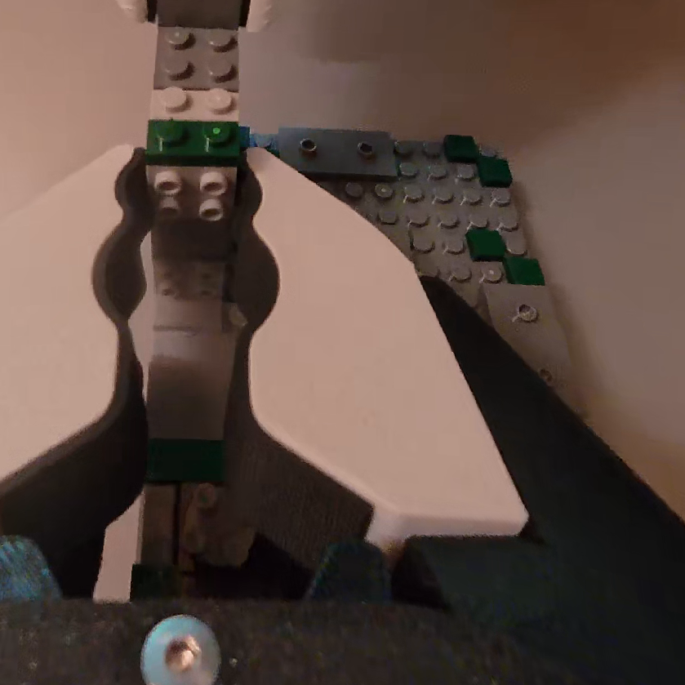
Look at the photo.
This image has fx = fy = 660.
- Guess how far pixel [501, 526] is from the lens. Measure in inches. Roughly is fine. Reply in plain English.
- 3in.
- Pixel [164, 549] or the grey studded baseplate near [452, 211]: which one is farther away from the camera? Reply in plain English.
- I think the grey studded baseplate near [452, 211].
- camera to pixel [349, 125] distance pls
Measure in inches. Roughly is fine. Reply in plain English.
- That's 8in.
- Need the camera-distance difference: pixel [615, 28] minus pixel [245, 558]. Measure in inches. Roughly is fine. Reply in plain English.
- About 3in.
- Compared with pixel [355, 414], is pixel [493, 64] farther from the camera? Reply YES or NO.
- YES.
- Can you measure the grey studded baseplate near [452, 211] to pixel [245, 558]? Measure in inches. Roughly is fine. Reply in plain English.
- It's about 4in.
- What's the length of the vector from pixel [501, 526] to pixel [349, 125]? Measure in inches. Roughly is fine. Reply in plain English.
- They're about 6in apart.
